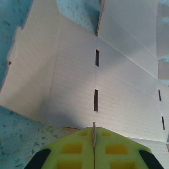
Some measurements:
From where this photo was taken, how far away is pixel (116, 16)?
183 millimeters
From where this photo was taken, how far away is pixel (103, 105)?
134 millimeters
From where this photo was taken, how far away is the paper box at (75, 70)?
123 millimeters
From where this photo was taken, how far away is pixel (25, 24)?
84 millimeters
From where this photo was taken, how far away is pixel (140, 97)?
181 millimeters
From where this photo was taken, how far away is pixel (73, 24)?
134 millimeters
